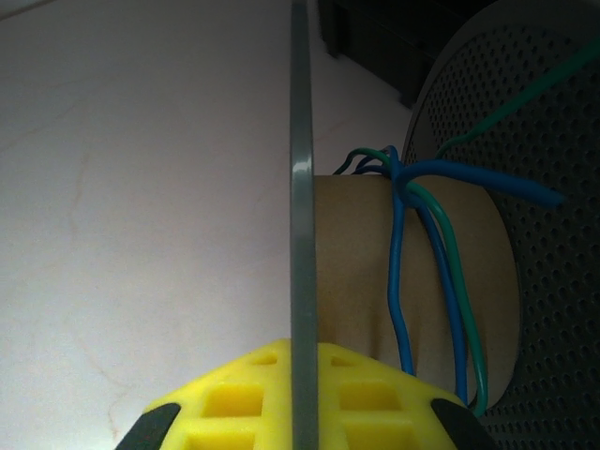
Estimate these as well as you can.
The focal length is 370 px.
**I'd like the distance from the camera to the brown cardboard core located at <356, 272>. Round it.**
4 in

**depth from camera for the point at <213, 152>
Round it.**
14 in

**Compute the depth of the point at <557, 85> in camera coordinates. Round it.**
4 in

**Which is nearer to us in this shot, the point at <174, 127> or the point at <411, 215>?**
The point at <411, 215>

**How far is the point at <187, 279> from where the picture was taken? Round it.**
13 in

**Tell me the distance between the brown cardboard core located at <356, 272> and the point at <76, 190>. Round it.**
14 in

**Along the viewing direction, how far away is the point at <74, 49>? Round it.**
16 in

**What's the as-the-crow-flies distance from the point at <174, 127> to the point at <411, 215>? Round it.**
12 in

